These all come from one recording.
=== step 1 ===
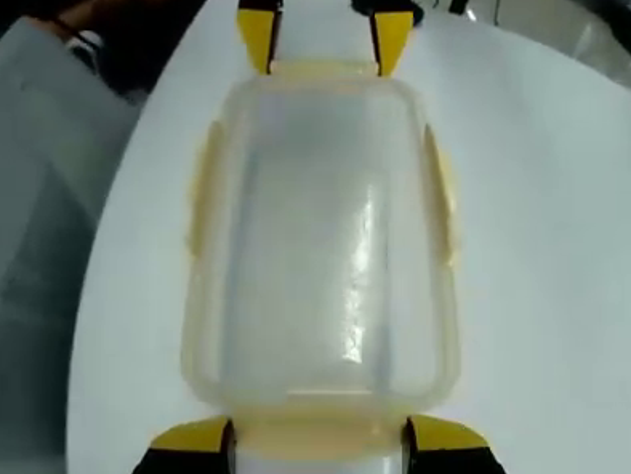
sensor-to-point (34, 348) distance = 210 millimeters.
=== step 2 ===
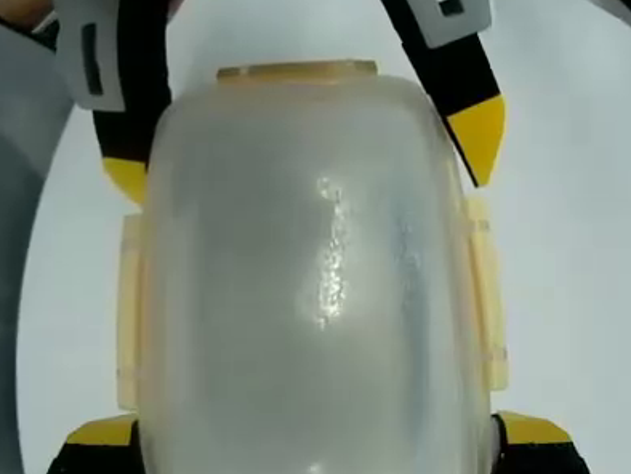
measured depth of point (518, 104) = 208 millimeters.
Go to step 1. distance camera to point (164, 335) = 215 millimeters.
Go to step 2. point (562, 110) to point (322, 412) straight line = 283 millimeters.
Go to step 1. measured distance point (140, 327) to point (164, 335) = 21 millimeters.
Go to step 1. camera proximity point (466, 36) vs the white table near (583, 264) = The white table near (583, 264).
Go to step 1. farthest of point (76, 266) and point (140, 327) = Point (76, 266).
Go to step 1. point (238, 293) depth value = 222 millimeters.
